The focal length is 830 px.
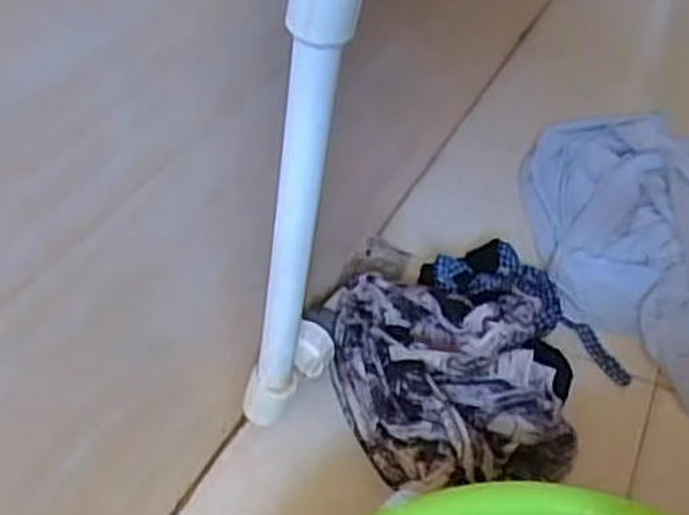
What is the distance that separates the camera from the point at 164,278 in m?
0.53

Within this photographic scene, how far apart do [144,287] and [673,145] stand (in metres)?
0.67

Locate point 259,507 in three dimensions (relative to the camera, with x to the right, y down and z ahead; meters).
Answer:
(-0.063, 0.186, 0.619)

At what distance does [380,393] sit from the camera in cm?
63.2

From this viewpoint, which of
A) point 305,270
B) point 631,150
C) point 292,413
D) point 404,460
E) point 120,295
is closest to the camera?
point 120,295

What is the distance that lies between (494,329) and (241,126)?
25.6cm

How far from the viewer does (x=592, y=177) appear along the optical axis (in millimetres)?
933

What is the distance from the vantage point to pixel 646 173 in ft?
2.98

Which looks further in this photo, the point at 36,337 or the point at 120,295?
the point at 120,295

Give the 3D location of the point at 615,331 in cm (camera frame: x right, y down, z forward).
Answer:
(24.9, 6.8, 76.4)

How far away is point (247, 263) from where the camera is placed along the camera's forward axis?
0.60 meters

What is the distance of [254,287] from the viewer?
0.61m

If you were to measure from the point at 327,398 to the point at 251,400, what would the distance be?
0.11 metres

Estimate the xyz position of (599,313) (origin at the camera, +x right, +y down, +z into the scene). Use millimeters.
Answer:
(238, 52, 777)

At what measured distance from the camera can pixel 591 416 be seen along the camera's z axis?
0.71 meters

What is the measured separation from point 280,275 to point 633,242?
1.466 feet

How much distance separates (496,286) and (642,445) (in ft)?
0.58

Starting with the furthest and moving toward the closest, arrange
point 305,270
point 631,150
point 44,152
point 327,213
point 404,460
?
point 631,150
point 327,213
point 404,460
point 305,270
point 44,152

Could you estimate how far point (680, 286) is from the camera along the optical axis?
76.6 centimetres

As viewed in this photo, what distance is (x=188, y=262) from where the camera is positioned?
0.55 metres

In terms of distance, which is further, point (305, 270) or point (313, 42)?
point (305, 270)

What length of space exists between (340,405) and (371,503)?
0.295 feet

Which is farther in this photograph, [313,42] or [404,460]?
[404,460]
